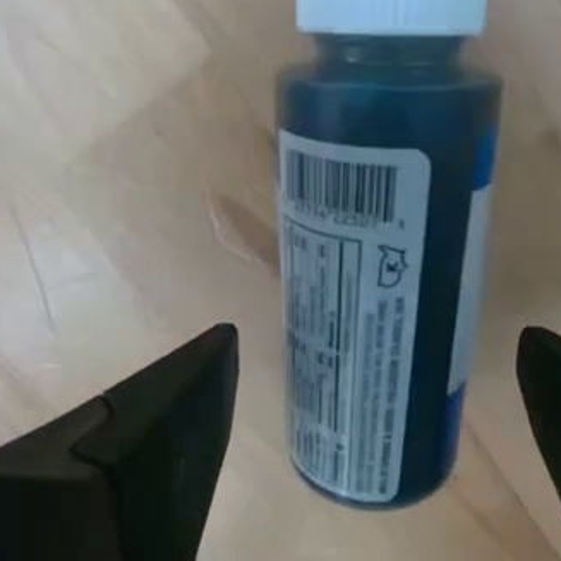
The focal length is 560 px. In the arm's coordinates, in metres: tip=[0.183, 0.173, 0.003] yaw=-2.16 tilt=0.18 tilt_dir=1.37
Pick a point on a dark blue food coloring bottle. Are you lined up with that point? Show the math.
Dark blue food coloring bottle: at (378, 287)
Spot straight below the gripper: (388, 343)
Offset right in the image: about -0.001 m
Offset up in the image: about 0.025 m
Image right, in the arm's axes = (cos(yaw), sin(yaw)) = (cos(-2.16), sin(-2.16)) = (-0.556, -0.831)
Image up, in the arm's axes = (-sin(yaw), cos(yaw)) = (0.831, -0.556)
Move = offset right * image right + offset up * image up = -0.001 * (-0.556, -0.831) + 0.025 * (0.831, -0.556) = (0.021, -0.013) m
New position = tip + move = (0.183, 0.173) + (0.021, -0.013) = (0.204, 0.160) m
Distance to move = sqrt(0.021^2 + (-0.013)^2) = 0.025 m
Lined up (within 0.02 m)? 0.025 >= 0.02, so no
